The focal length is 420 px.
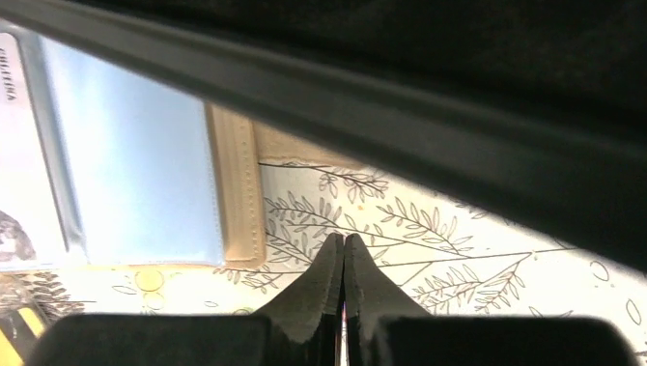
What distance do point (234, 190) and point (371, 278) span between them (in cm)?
8.0

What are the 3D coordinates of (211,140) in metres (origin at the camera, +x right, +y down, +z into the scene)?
(-0.041, -0.016, 0.156)

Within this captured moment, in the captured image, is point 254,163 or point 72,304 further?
point 72,304

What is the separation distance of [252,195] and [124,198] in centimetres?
5.1

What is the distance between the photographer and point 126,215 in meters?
0.17

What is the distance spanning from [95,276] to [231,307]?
0.06 m

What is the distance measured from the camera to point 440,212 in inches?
6.44

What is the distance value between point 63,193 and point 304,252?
98 millimetres

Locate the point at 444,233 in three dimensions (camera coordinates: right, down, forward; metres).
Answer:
(0.049, 0.020, 0.165)

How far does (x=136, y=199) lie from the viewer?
16.7cm

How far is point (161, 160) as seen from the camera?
161 millimetres

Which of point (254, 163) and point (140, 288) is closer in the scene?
point (254, 163)

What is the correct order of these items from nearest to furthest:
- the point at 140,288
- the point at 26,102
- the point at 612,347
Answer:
the point at 612,347 → the point at 26,102 → the point at 140,288

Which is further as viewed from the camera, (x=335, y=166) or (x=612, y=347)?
(x=335, y=166)

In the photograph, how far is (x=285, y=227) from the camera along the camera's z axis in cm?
17.2

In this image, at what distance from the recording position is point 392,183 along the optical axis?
0.16 meters

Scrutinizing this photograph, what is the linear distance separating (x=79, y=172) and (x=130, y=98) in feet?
0.12

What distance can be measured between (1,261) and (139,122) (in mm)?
83

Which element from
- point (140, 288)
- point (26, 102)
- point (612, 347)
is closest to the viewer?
point (612, 347)

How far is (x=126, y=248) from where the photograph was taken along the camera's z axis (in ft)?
0.56

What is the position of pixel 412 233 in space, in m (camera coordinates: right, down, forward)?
(0.036, 0.020, 0.167)

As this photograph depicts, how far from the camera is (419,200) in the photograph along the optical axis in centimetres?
16.3

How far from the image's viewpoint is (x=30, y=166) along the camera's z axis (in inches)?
6.43
